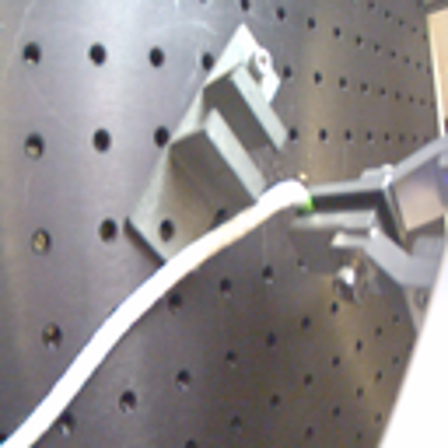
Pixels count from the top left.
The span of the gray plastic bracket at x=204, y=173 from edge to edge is 1.2 in.
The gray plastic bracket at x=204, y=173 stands 1.1 in high.
